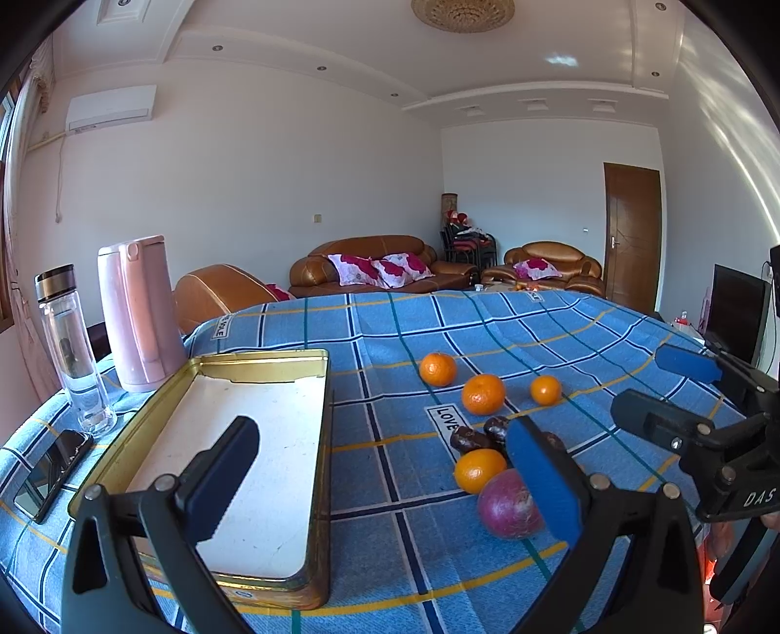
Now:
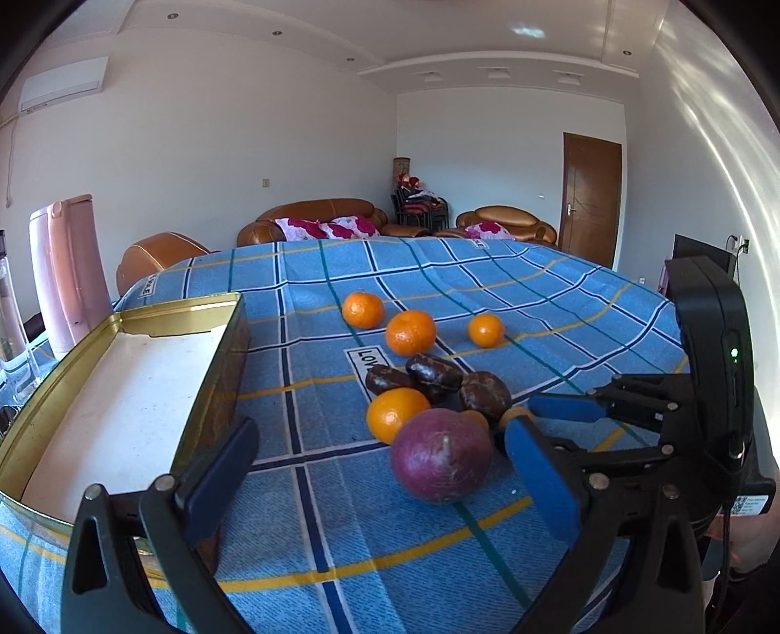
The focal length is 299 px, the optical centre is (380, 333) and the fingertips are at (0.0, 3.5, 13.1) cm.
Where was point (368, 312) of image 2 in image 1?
[443, 372]
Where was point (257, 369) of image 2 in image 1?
[345, 423]
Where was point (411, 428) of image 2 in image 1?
[497, 484]
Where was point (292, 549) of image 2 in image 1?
[396, 578]
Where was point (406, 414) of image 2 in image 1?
[489, 471]
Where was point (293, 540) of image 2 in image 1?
[397, 571]
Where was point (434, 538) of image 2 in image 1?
[506, 566]
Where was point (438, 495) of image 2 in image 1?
[514, 533]
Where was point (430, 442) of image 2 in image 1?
[513, 496]
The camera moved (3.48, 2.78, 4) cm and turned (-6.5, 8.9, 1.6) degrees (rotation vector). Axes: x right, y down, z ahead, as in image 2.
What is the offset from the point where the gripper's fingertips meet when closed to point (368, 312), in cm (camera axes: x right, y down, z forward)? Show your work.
In image 1: (443, 372)
Lens distortion: too large to triangulate
Estimated depth ≈ 32.2 cm
Right of the camera = (x − centre x) × depth / focal length = (368 − 380) × 32.2 / 299 = -1.3 cm
Down from the camera = (y − centre y) × depth / focal length = (312 − 333) × 32.2 / 299 = -2.3 cm
Offset = (right, down, depth) − fingertips = (-1.3, -2.3, 32.2) − (0.0, 3.5, 13.1) = (-1.3, -5.8, 19.1) cm
Between the fingers? no
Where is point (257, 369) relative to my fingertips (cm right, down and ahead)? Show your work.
In image 1: (345, 423)
Lens distortion: too large to triangulate
Estimated depth ≈ 26.1 cm
Right of the camera ≈ -11.6 cm
Down from the camera ≈ 3.4 cm
Offset = (right, down, depth) − fingertips = (-11.6, 3.4, 26.1) − (0.0, 3.5, 13.1) = (-11.6, -0.1, 13.0) cm
Between the fingers? no
